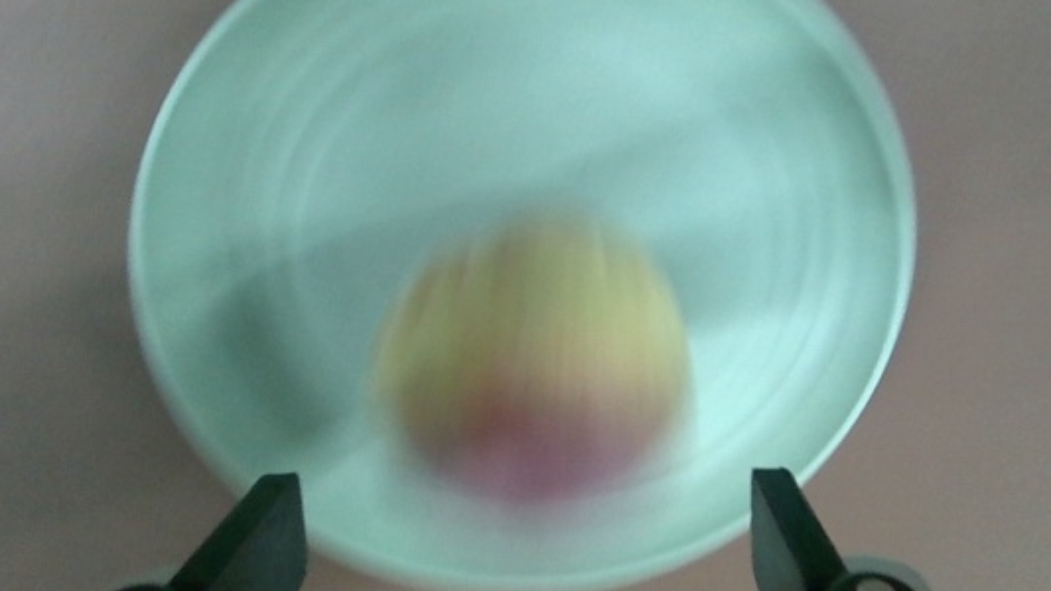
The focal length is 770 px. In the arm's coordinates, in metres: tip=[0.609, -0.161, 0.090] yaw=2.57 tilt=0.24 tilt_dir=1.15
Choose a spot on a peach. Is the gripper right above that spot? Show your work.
Peach: pixel (533, 375)
Going straight down, the gripper lands at: (531, 340)
Gap right in the picture ≈ 0.001 m
Gap up in the picture ≈ -0.010 m
Picture right, in the arm's axes = (cos(yaw), sin(yaw)) = (cos(2.57), sin(2.57)) = (-0.841, 0.541)
Picture up, in the arm's axes = (-sin(yaw), cos(yaw)) = (-0.541, -0.841)
Move = gap right × picture right + gap up × picture up = 0.001 × (-0.841, 0.541) + (-0.010) × (-0.541, -0.841) = (0.005, 0.009) m
Target = tip + move = (0.609, -0.161) + (0.005, 0.009) = (0.614, -0.152) m
Length of the move = √(0.005² + 0.009²) = 0.010 m
Lined up (within 0.02 m)? 0.010 < 0.02, so yes
